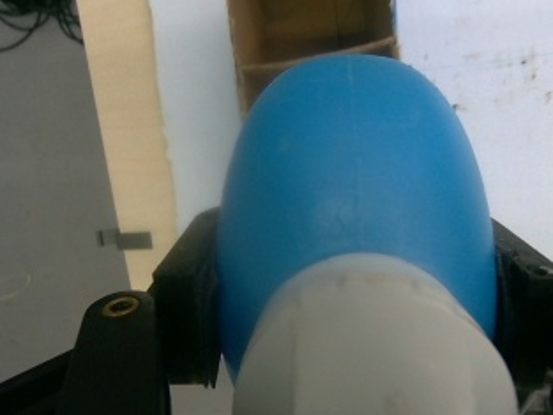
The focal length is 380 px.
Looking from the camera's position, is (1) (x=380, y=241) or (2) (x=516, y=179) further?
(2) (x=516, y=179)

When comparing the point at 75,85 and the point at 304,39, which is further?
the point at 75,85

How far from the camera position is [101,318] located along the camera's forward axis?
0.067 metres

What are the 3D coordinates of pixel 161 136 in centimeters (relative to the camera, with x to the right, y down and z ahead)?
(-12.9, -8.0, 44.0)

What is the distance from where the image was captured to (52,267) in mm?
1244

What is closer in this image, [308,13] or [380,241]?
[380,241]

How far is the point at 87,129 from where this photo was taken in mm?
1153

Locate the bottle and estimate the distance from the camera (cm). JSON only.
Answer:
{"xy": [354, 181], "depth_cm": 7.0}

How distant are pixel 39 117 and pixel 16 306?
615 mm

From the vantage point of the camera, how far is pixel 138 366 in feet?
0.186

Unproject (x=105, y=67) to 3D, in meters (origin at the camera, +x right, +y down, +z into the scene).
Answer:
(-0.191, -0.156, 0.440)

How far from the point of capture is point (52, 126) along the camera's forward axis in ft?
3.837

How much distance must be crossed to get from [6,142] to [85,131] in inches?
10.29

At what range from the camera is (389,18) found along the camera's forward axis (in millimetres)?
227

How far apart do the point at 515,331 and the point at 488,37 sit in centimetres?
37.8

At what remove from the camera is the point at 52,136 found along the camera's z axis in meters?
1.174

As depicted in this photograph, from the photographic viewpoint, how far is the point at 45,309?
1.275 meters

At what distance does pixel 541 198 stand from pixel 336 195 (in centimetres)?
40.1
